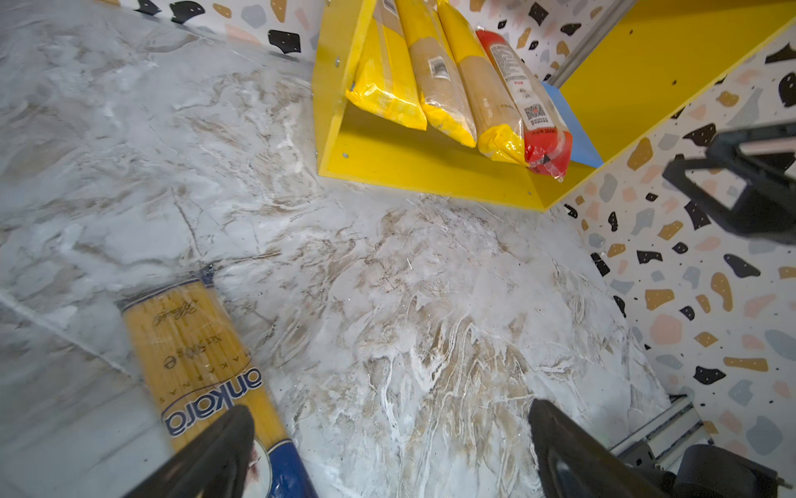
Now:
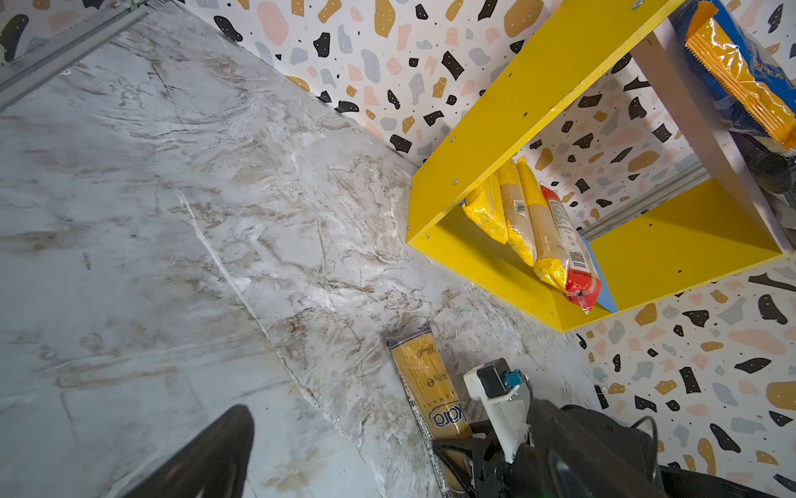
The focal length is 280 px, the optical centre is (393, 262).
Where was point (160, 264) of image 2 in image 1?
out of view
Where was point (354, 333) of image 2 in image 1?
[261, 316]
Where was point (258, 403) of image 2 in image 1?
[129, 460]
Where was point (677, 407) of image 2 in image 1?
[684, 249]
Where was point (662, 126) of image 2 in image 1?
out of view
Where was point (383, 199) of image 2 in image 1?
[272, 127]
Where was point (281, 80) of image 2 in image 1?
[59, 0]
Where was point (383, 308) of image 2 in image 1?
[299, 269]
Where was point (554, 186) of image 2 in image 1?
[501, 28]
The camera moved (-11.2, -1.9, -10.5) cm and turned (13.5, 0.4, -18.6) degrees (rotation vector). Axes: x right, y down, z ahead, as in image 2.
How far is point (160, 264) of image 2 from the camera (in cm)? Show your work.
In image 1: out of view, so can't triangulate
Estimated depth ≈ 29.9 cm
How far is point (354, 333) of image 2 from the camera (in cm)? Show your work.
In image 1: (261, 316)
Lens distortion: small
Corrected for the turn = (261, 316) rotated by (-13.5, -0.4, 18.6) degrees = (229, 338)
Shift in x = 229 - 354 = -125 px
Pixels from centre = 229 - 393 = -164 px
Depth = (focal length * move right - pixels from centre * move ahead) / shift = (280 * (-11.2) - (-164) * (-10.5)) / (-125) = (-3136 - 1722) / (-125) = -4858 / (-125) = 38.9 cm
